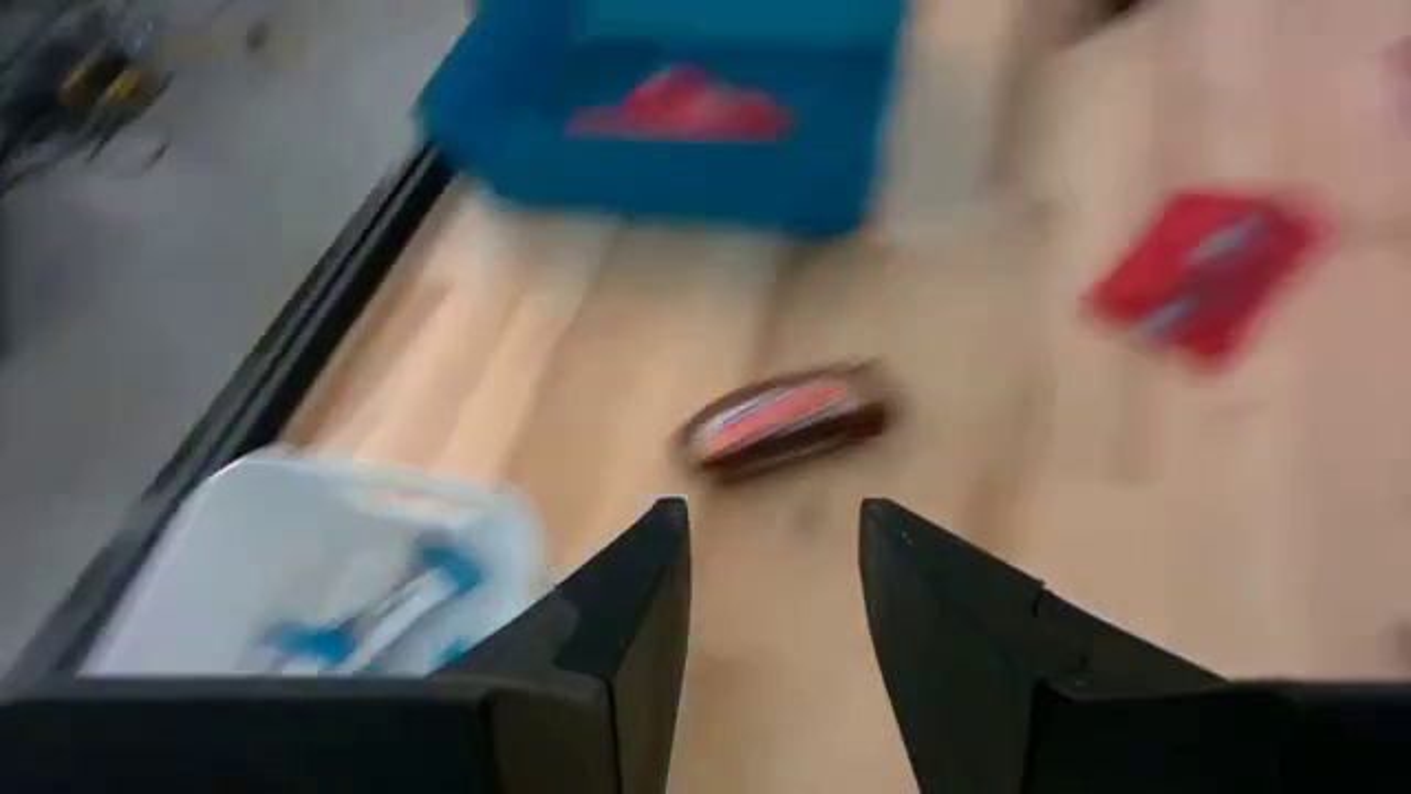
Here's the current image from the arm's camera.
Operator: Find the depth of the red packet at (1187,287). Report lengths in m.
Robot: 0.325 meters
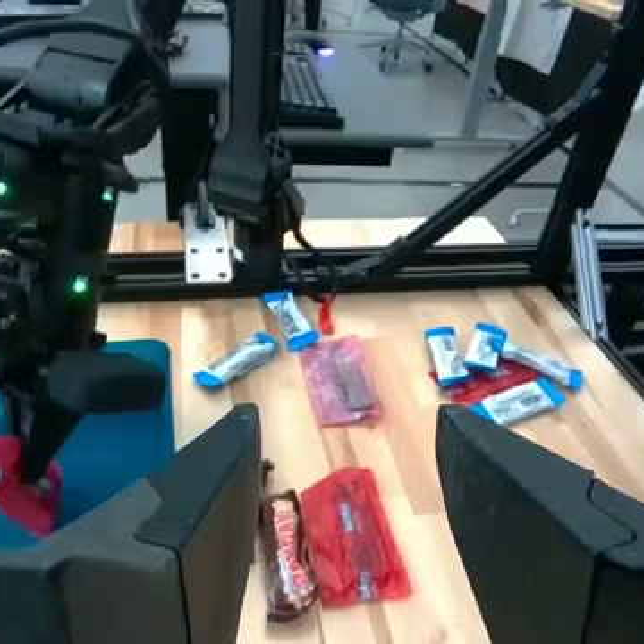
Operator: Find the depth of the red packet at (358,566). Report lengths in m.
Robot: 0.402 meters
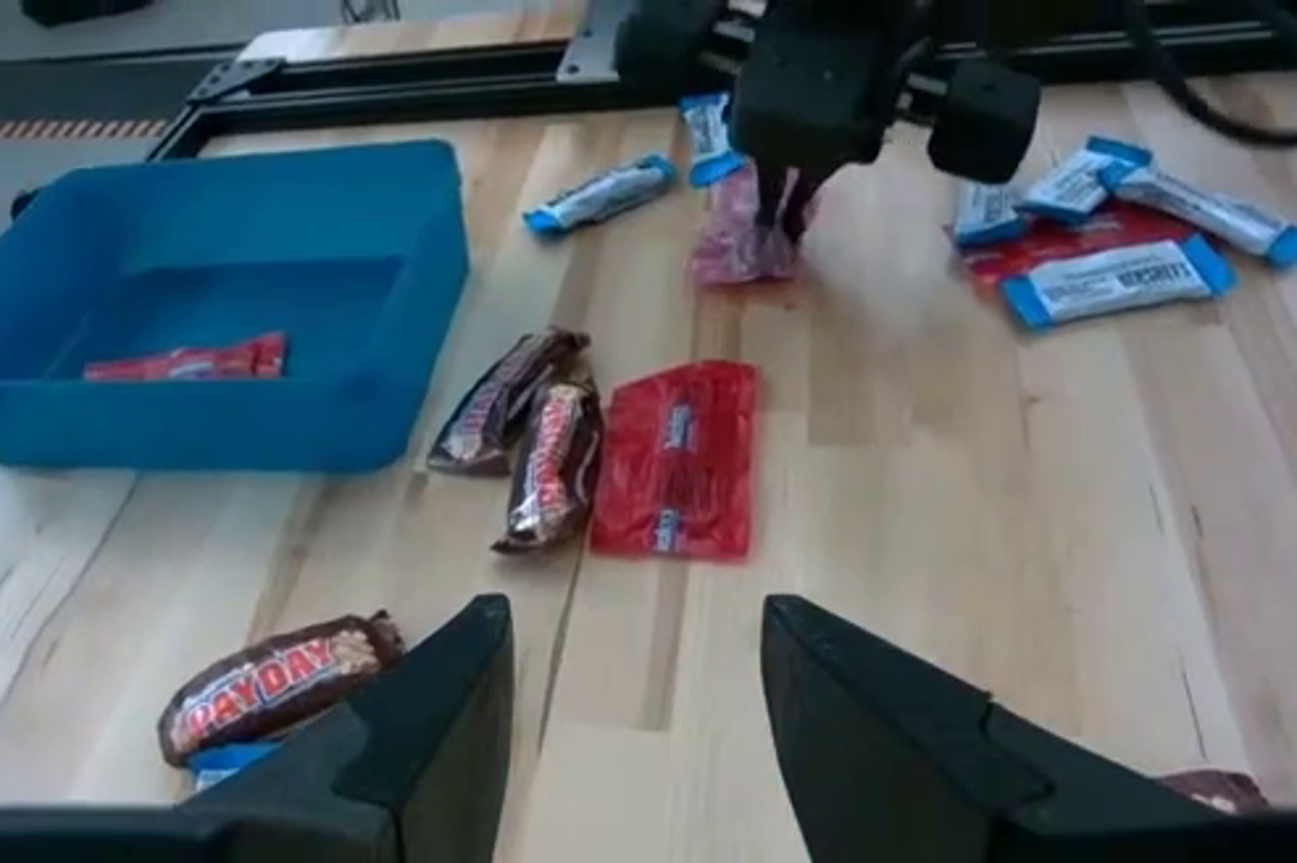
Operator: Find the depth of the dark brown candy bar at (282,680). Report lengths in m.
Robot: 0.303 meters
